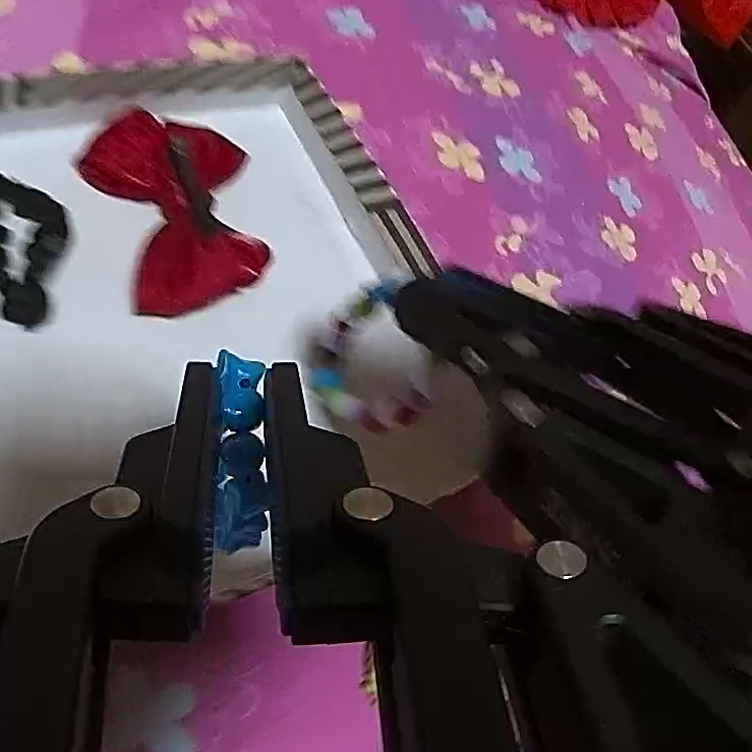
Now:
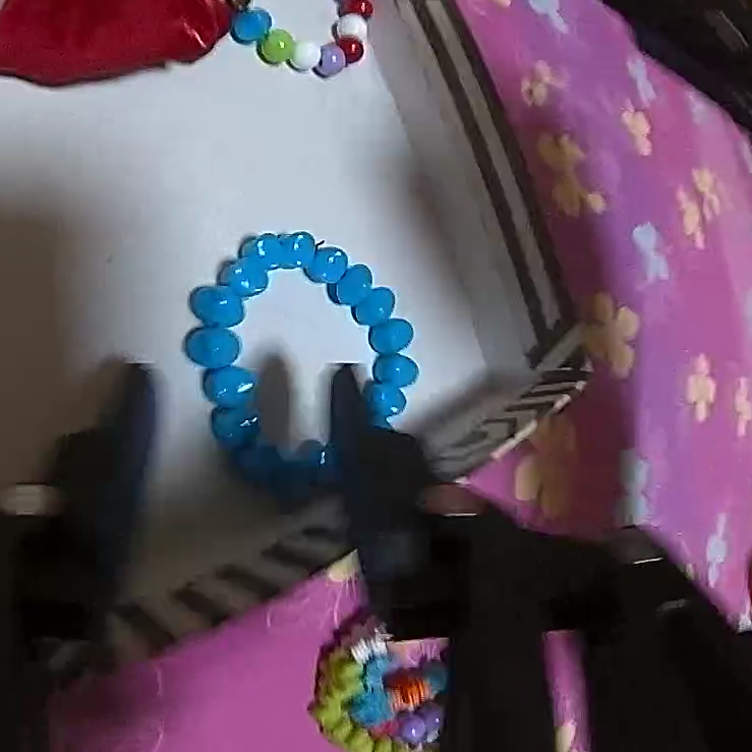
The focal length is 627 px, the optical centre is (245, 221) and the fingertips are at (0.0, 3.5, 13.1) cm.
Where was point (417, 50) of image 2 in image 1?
[390, 247]
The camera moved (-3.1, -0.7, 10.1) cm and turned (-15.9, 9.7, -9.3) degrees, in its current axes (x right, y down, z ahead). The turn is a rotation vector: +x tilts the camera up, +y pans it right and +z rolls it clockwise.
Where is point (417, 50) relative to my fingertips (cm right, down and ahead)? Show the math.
In image 1: (390, 247)
Lens distortion: small
Without the rotation = (390, 247) rotated by (15.9, -9.7, 9.3) degrees = (291, 87)
Parallax in x = 291 - 417 = -126 px
Pixels from centre = 291 - 245 = 46 px
Depth = (focal length * move right - pixels from centre * move ahead) / parallax = (627 * (-3.1) - 46 * 10.1) / (-126) = (-1943.7 - 464.6) / (-126) = -2408.3 / (-126) = 19.1 cm
Right of the camera ~ 5.5 cm
Down from the camera ~ -5.5 cm
From the fingertips = (right, down, depth) - fingertips = (5.5, -5.5, 19.1) - (0.0, 3.5, 13.1) = (5.5, -9.0, 6.0) cm
If I closed now, would that point be between the fingertips? no
